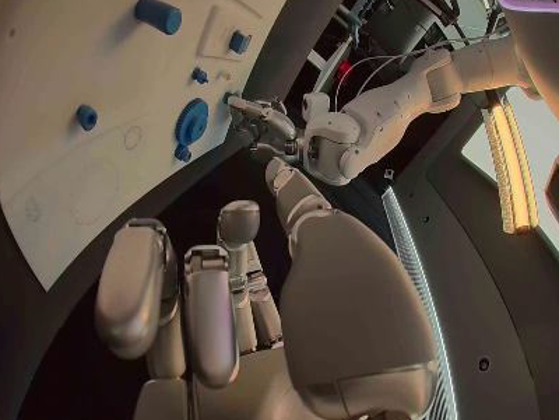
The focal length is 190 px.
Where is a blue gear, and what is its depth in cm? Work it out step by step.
Location: (192, 122)
Edge pixels: (182, 143), (202, 101)
Size in the image = sqrt((202 - 182)^2 + (143 - 101)^2) = 47 px
Real size: about 5.5 cm
Distance from the camera = focal length * real size / size in the image = 190 * 5.5 / 47 = 22.2 cm
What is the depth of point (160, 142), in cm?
20.1
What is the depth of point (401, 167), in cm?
267.3
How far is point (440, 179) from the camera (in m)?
1.842
